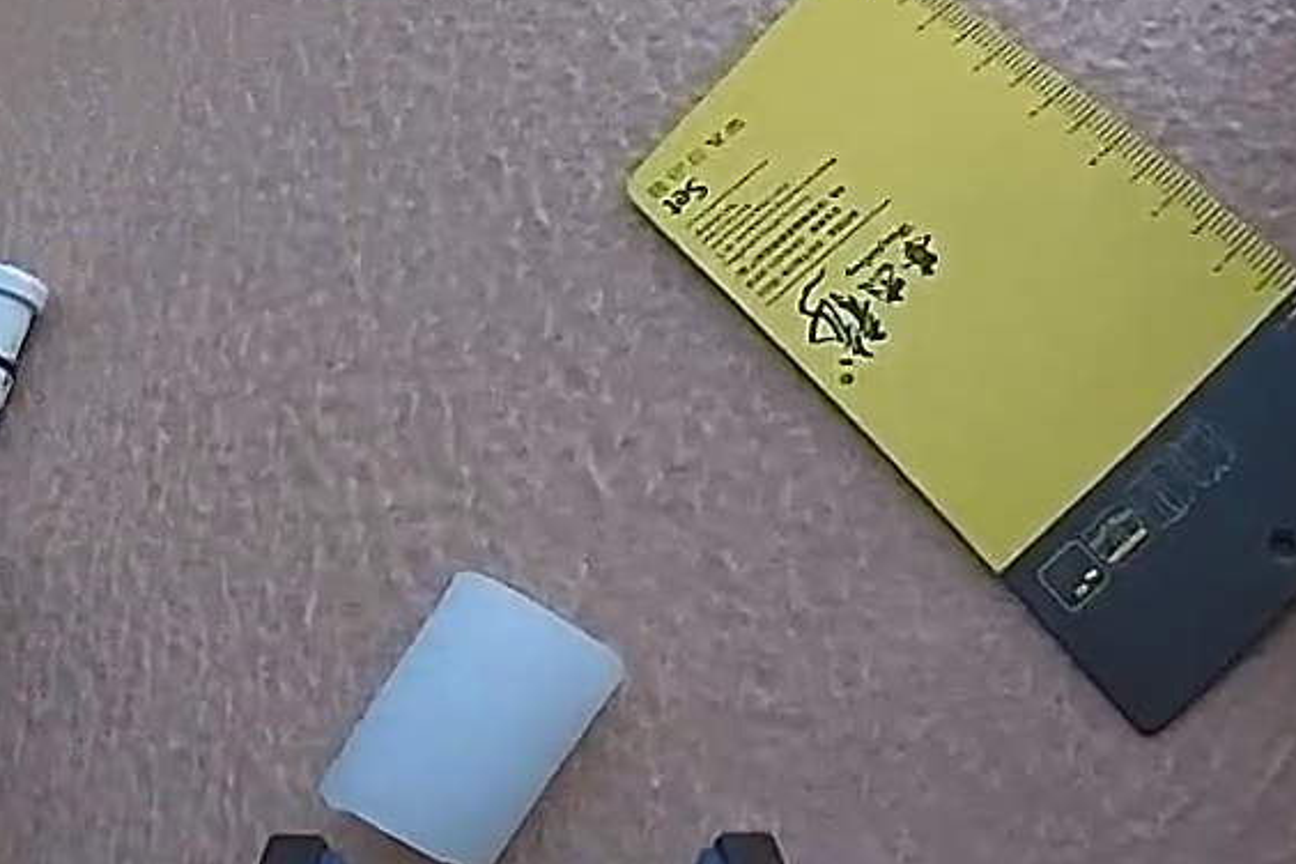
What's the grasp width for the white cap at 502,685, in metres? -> about 0.021 m
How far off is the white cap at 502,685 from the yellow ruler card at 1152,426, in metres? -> about 0.075 m
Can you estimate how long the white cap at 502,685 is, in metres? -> about 0.029 m
